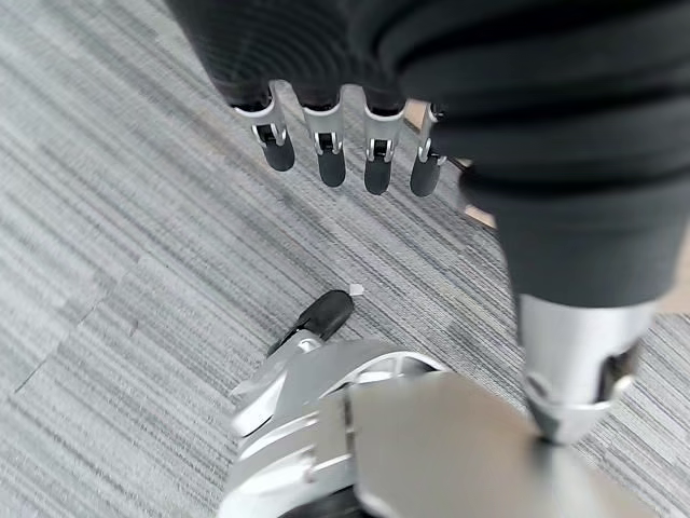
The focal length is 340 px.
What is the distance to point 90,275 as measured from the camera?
0.602 metres

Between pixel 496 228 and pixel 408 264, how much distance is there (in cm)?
59.5

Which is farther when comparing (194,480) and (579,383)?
(194,480)

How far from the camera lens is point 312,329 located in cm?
57.1

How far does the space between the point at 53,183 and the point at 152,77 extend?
26.6cm

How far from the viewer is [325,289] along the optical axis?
2.088 ft

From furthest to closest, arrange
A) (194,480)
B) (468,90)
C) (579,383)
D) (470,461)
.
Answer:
(194,480), (470,461), (579,383), (468,90)

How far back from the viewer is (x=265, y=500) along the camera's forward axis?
0.450 ft

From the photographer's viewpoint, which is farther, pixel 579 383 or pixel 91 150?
pixel 91 150

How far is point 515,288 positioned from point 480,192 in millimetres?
24

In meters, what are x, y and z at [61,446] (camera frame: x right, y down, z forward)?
(-0.493, 0.286, 0.575)

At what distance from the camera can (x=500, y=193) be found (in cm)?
6.2

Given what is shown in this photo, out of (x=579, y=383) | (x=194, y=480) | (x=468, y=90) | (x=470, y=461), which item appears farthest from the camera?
(x=194, y=480)

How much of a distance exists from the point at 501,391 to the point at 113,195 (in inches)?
31.72

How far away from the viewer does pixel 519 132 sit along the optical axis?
5.3 cm

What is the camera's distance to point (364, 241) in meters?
0.655

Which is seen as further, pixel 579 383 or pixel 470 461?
pixel 470 461

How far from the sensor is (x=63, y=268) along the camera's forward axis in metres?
0.599

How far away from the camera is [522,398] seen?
65.1 cm

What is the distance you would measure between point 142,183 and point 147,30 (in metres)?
0.307

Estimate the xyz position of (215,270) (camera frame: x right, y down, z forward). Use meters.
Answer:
(-0.251, -0.014, 0.621)

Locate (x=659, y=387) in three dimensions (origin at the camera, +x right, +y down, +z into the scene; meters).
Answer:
(0.625, 0.223, 0.689)

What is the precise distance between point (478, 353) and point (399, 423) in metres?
0.574
